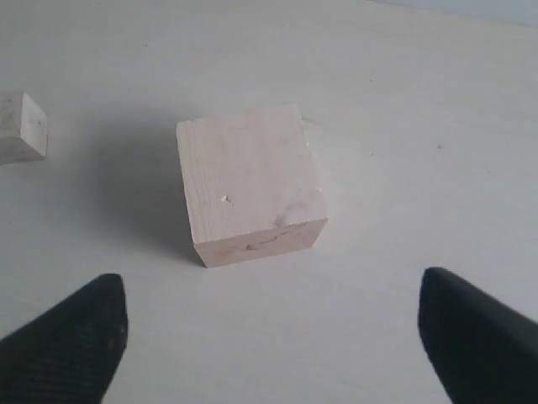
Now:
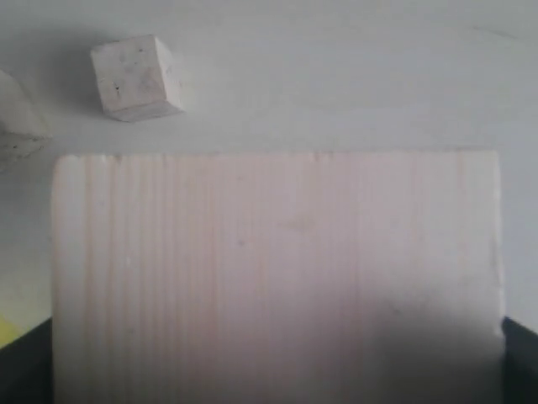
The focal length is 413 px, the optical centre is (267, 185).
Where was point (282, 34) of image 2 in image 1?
[139, 107]
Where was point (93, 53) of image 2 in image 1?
out of view
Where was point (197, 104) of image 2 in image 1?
[59, 153]
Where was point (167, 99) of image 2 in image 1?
[21, 137]
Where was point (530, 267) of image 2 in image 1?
[328, 301]
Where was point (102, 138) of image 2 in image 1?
out of view
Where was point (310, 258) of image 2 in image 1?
out of view
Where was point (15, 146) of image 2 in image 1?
out of view
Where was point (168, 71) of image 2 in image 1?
[33, 121]
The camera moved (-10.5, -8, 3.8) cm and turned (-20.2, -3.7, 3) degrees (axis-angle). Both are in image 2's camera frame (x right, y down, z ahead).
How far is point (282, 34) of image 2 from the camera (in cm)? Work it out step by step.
Same point in image 1: (139, 107)
Lens distortion: small
Corrected for the turn = (139, 107) rotated by (20.2, 3.7, -3) degrees = (144, -51)
Parallax in x = 144 - 282 = -138 px
Pixels from centre = 144 - 267 = -123 px
Depth = (focal length * move right - pixels from centre * move ahead) / parallax = (413 * (-10.5) - (-123) * 3.8) / (-138) = (-4336.5 - (-467.4)) / (-138) = -3869.1 / (-138) = 28.0 cm
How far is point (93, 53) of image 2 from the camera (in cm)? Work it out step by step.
Same point in image 1: out of view, so can't triangulate
Estimated depth: about 25.0 cm
